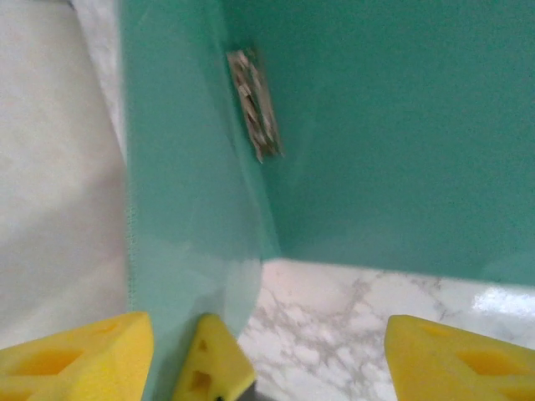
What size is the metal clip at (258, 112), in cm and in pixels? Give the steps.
Real size ≈ 9.2 cm
Edge pixels: (240, 50), (271, 155)
Apparent size = sqrt((271 - 240)^2 + (155 - 50)^2) = 109 px
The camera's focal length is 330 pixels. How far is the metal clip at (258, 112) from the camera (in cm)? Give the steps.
Depth = focal length * real size / apparent size = 330 * 9.2 / 109 = 27.9 cm
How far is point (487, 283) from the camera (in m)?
0.206
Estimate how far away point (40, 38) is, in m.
0.563
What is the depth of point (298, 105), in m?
0.265
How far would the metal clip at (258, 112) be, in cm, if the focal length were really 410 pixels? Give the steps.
Depth = focal length * real size / apparent size = 410 * 9.2 / 109 = 34.6 cm
